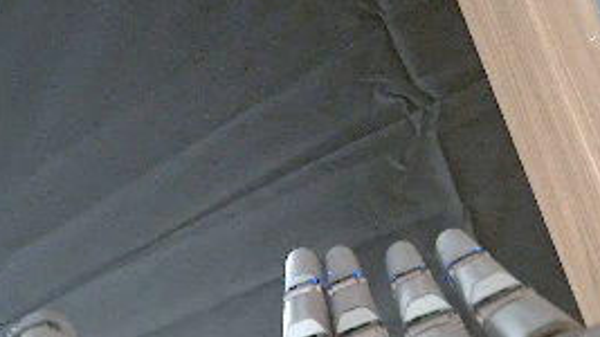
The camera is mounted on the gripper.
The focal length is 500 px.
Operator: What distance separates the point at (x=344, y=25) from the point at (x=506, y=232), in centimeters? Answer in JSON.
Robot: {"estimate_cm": 29}
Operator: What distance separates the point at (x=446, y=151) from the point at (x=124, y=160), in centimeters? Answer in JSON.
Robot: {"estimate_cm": 41}
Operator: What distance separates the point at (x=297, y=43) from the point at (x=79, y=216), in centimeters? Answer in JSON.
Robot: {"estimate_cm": 35}
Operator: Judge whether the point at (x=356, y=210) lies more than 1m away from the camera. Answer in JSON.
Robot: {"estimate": false}
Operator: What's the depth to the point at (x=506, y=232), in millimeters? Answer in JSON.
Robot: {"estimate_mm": 528}
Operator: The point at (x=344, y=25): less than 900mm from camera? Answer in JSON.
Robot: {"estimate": true}
